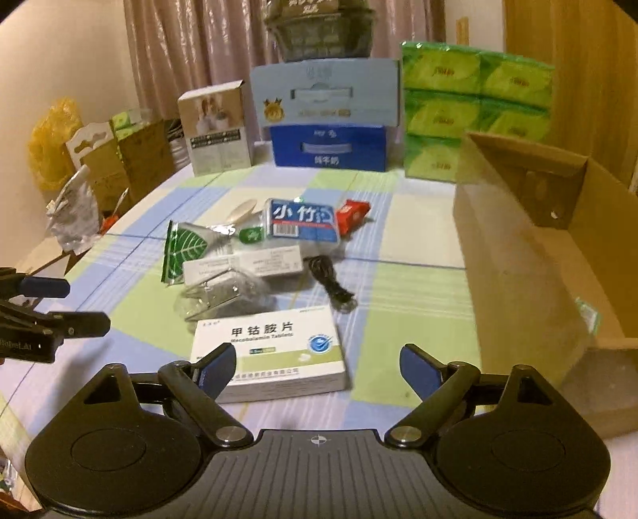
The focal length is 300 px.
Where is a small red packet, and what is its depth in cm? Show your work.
Position in the image: (351, 212)
Opposite edges: (341, 206), (360, 225)
Size in pixels = √((360 - 341)² + (225 - 206)²) = 27 px
True size ≈ 3.5 cm
Distance = focal length · true size / size in pixels = 300 · 3.5 / 27 = 38.9 cm
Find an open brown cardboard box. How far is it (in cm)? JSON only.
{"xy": [530, 256], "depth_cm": 14.2}
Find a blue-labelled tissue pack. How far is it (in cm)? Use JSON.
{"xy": [303, 220], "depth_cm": 32.3}
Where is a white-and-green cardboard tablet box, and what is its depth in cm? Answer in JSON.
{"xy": [271, 351], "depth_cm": 22.1}
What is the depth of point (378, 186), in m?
0.483
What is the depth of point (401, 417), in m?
0.196
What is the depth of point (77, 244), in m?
0.868
